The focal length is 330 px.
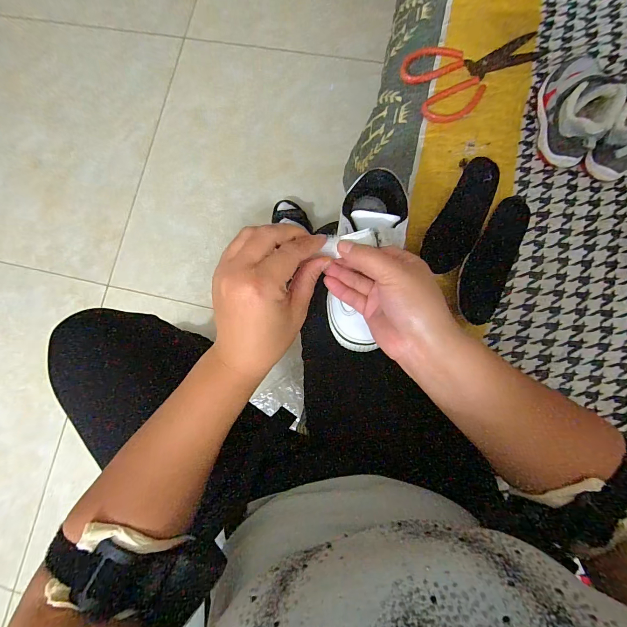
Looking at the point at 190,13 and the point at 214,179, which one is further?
the point at 190,13

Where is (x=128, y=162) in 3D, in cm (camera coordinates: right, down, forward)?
(-54.3, -44.2, 95.8)

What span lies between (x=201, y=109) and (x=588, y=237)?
1021 mm

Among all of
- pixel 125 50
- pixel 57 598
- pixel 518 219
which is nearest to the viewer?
pixel 57 598

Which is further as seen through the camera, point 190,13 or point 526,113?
point 190,13

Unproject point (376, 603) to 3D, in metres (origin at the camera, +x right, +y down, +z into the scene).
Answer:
(0.033, 0.153, 0.172)

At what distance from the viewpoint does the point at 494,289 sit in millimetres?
439

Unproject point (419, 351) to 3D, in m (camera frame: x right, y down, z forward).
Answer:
(0.080, 0.029, 0.247)

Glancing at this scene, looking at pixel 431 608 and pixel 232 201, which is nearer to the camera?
pixel 431 608

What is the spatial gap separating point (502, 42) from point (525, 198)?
0.837 ft

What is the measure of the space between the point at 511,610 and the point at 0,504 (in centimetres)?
124.4

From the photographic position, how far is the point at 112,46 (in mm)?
1011

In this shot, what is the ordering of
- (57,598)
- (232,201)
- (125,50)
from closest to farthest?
(57,598) → (232,201) → (125,50)

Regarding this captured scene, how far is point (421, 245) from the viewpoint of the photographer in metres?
0.447

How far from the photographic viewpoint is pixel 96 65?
1.012 m

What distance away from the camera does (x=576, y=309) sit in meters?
0.437

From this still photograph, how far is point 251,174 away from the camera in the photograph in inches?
36.45

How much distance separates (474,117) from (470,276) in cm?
24.7

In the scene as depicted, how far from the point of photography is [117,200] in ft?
3.117

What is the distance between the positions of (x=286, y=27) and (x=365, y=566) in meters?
1.318

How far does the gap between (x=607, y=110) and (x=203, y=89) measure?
99.4 cm

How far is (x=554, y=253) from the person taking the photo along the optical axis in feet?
1.443

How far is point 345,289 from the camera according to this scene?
0.972ft
